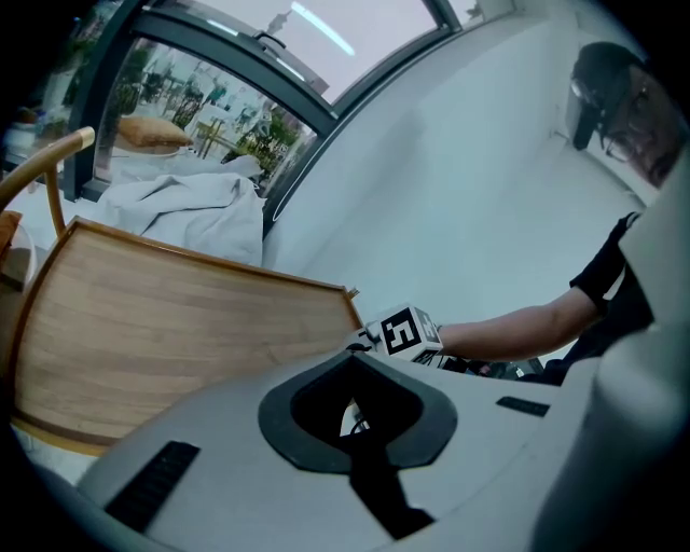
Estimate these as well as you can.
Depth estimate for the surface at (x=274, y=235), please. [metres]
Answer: 0.642 metres
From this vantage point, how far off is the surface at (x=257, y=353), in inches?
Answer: 8.7 inches
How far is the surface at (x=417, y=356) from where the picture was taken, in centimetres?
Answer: 18.3 centimetres
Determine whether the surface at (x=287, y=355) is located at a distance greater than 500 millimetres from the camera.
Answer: no
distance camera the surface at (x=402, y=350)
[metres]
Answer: 0.195 metres
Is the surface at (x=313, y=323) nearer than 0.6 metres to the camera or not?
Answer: yes
